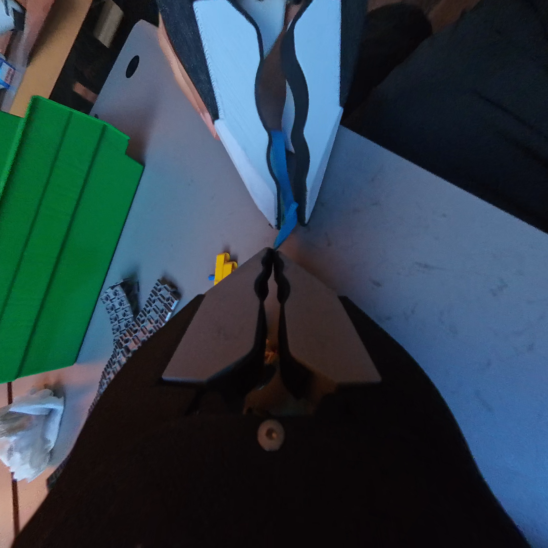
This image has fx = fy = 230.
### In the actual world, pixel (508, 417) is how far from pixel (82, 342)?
390mm

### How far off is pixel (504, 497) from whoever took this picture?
94mm

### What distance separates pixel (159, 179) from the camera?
261mm

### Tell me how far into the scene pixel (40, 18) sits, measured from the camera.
302mm

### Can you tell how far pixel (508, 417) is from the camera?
97mm

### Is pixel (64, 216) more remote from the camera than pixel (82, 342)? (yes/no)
no

